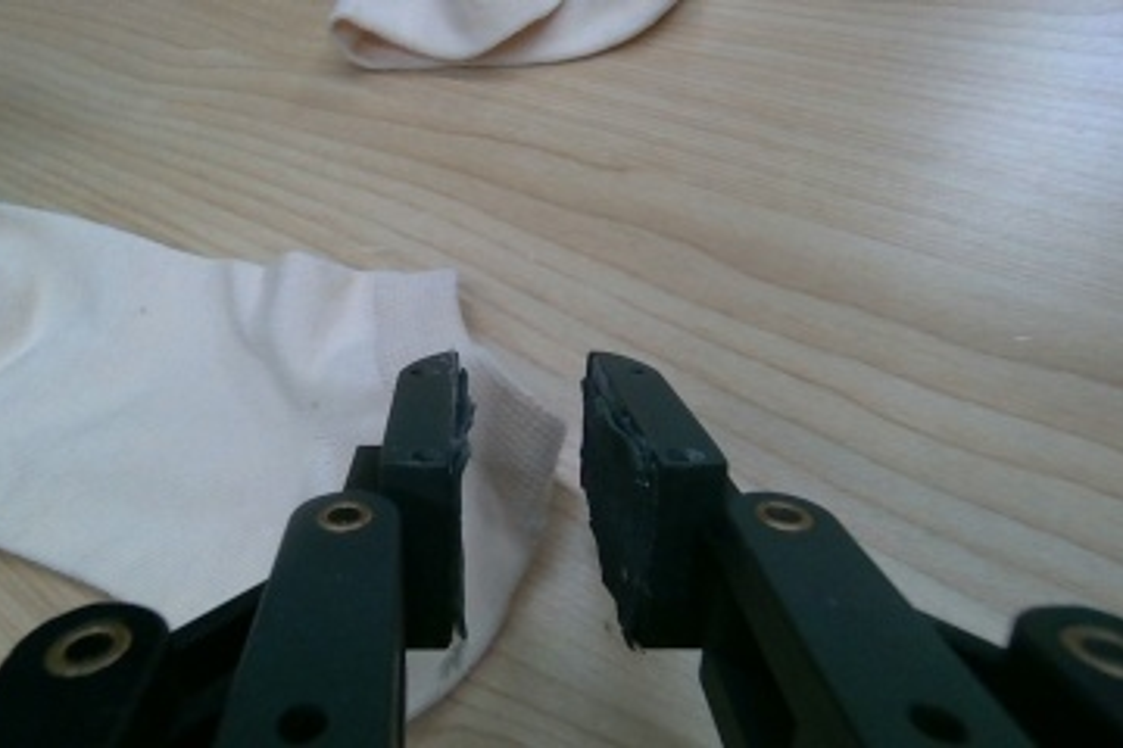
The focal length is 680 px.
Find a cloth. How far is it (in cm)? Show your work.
Position in the image: (98, 394)
Edge pixels: (103, 589), (222, 264)
Size in the image = √((222 - 103)² + (589 - 264)²) = 346 px
Real size ≈ 7.9 cm
Distance = focal length × real size / size in the image = 680 × 7.9 / 346 = 15.5 cm
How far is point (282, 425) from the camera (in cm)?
13.5
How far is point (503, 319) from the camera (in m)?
0.150
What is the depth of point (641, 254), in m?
0.152
